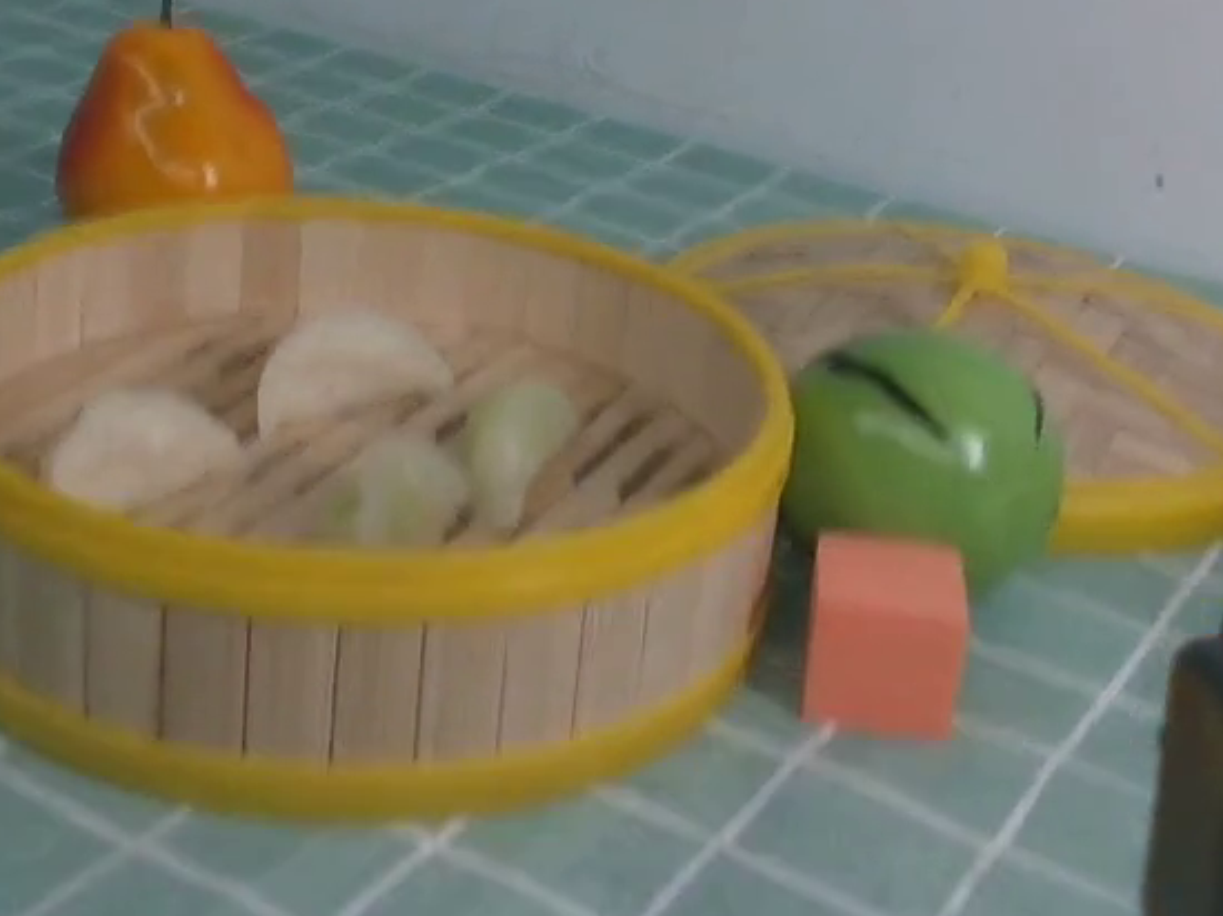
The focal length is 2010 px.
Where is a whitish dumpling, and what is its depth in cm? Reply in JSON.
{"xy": [350, 363], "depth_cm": 55.6}
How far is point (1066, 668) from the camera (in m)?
0.538
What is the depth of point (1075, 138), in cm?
78.6
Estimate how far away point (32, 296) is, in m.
0.541
